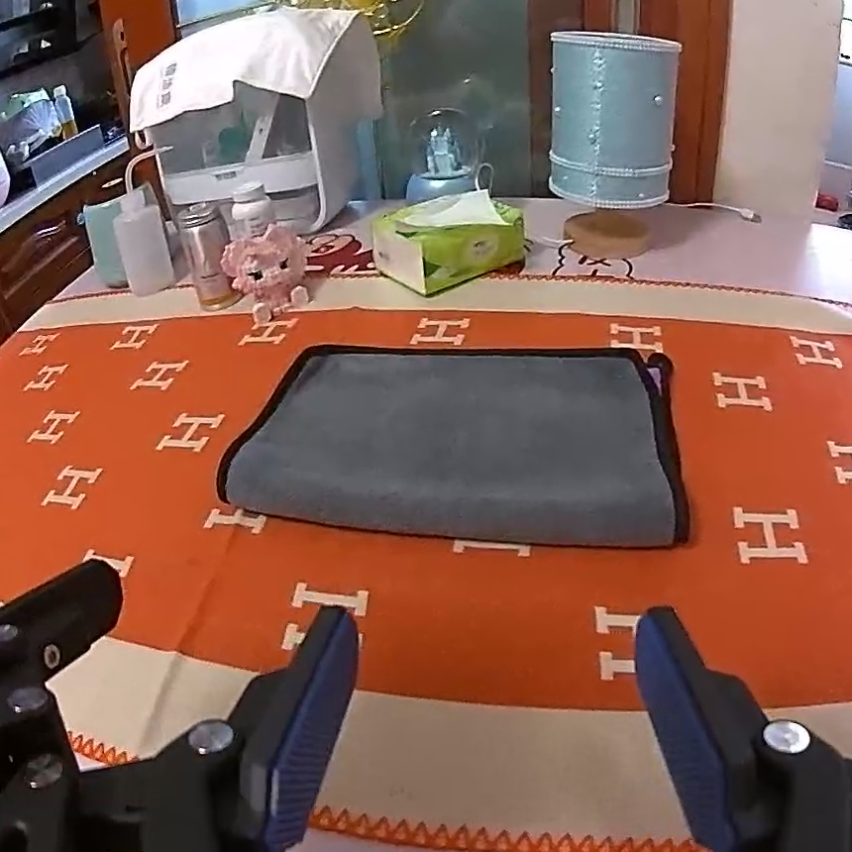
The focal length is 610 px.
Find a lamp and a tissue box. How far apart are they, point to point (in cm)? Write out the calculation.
Lamp: pixel (611, 147), depth: about 54.8 cm
Tissue box: pixel (430, 259), depth: about 55.8 cm
Offset in the image plane: about 21.8 cm
Depth offset = 55.8 - 54.8 = 1.0 cm
Distance = sqrt(offset in the image plane^2 + depth offset^2) = sqrt(21.8^2 + 1.0^2) = 21.8 cm
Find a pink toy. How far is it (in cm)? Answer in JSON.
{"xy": [265, 267], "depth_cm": 54.6}
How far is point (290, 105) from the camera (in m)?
0.609
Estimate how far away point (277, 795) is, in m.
0.075
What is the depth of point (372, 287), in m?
0.609
